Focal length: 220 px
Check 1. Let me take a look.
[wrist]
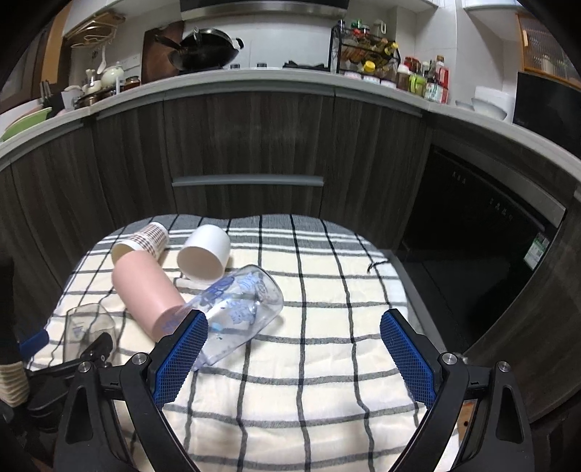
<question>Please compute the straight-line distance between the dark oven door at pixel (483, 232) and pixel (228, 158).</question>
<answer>87.4 centimetres</answer>
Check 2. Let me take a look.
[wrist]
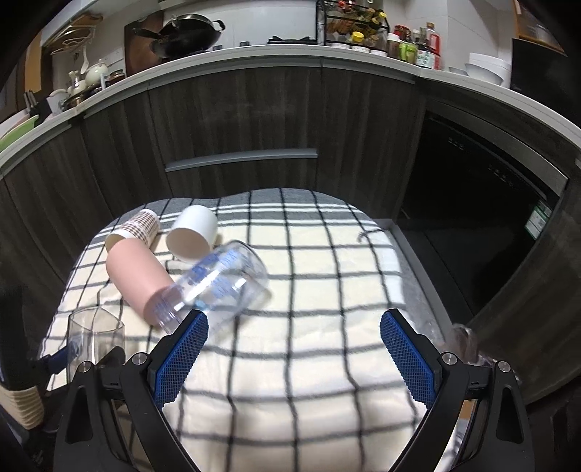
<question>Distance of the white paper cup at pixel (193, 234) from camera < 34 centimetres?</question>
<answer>yes</answer>
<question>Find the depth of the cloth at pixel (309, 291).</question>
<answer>27.2 centimetres</answer>
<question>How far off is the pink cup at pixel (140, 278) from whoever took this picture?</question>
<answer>20.6 centimetres</answer>
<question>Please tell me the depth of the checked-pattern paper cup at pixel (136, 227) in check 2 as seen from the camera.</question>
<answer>27.8 centimetres</answer>
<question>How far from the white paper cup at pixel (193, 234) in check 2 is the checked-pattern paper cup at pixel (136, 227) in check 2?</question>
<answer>11.2 centimetres</answer>
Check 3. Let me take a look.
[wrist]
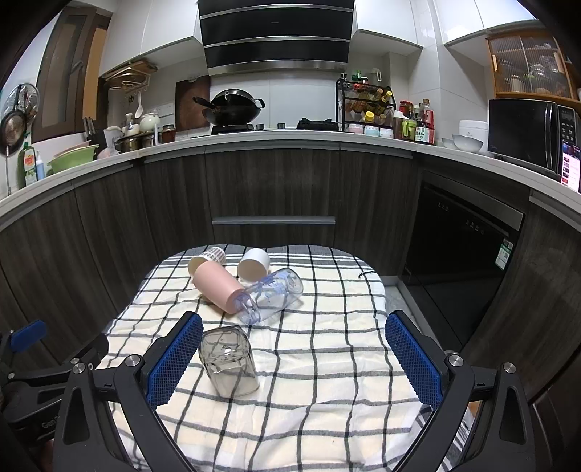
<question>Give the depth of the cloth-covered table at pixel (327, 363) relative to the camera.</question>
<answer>31.0 centimetres</answer>
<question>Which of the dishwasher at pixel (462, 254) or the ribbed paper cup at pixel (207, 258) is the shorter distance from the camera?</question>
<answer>the ribbed paper cup</answer>
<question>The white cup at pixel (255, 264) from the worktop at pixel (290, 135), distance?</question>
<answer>61.9 centimetres</answer>
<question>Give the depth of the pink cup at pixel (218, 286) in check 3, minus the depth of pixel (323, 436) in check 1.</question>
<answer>24.8 centimetres</answer>
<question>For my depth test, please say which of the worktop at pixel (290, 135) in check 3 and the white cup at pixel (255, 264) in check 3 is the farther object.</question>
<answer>the worktop</answer>
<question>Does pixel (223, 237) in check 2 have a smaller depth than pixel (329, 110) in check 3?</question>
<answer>yes</answer>
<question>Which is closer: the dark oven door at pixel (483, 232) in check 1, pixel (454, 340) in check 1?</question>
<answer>the dark oven door at pixel (483, 232) in check 1</answer>
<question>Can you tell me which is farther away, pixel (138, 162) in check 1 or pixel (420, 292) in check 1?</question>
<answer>pixel (420, 292) in check 1</answer>
